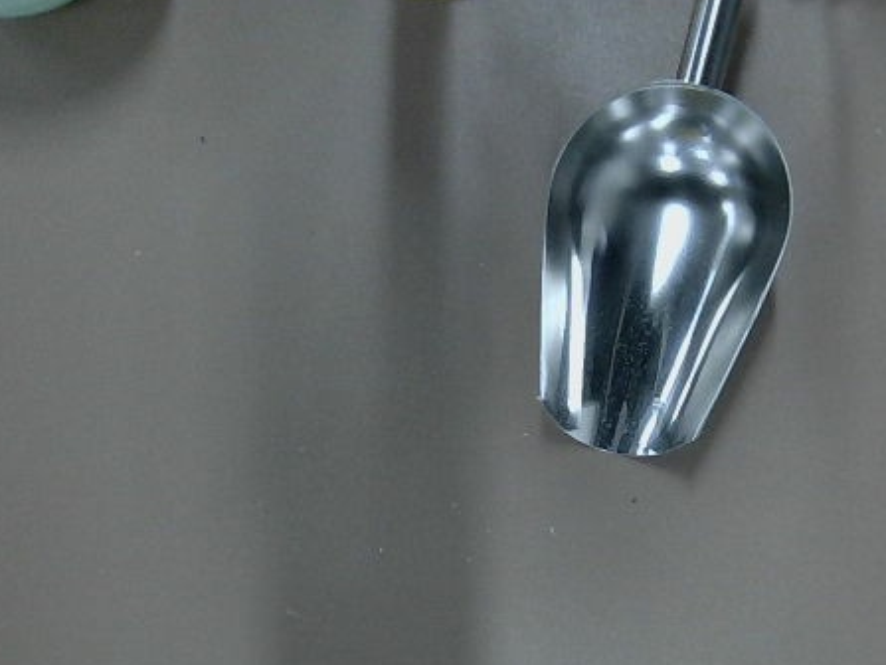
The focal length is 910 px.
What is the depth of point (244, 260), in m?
0.41
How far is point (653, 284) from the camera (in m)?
0.38
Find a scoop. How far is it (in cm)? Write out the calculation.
Location: (665, 272)
Opposite edges: (545, 214), (788, 233)
Size in pixels = √((788 − 545)² + (233 − 214)²) = 244 px
Actual size ≈ 9.7 cm
Depth = focal length × actual size / size in pixels = 910 × 9.7 / 244 = 36.2 cm
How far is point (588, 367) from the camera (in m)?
0.38
